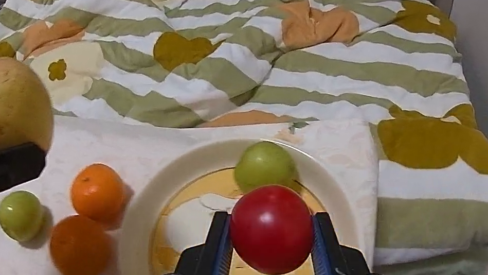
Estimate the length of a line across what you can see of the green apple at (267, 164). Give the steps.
Physical size ~ 5.1 cm
Edges: (233, 169), (294, 161)
Apparent size = sqrt((294 - 233)**2 + (169 - 161)**2) = 62 px
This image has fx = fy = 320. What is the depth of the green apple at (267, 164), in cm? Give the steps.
Depth = focal length * physical size / apparent size = 320 * 5.1 / 62 = 26.3 cm
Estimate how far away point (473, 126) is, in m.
0.515
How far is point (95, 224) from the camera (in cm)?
24.5
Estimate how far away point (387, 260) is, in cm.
42.8
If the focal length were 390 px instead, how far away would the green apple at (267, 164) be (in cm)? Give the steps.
Depth = focal length * physical size / apparent size = 390 * 5.1 / 62 = 32.1 cm
